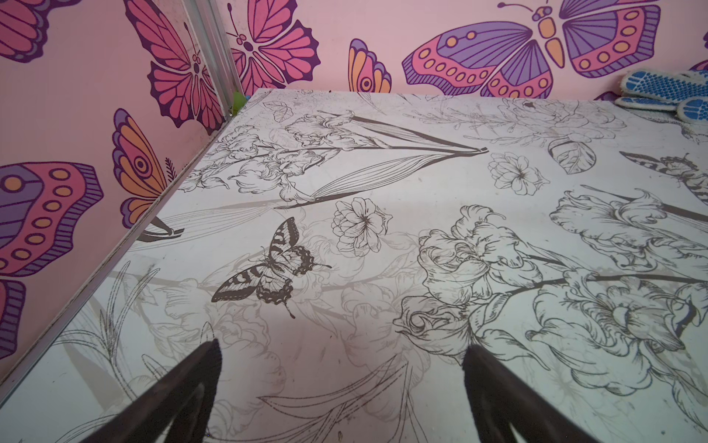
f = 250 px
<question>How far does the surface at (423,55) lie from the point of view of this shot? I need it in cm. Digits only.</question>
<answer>36.5</answer>
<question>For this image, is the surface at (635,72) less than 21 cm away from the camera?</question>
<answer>no</answer>
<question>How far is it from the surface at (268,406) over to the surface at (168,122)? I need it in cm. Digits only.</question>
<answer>35.6</answer>
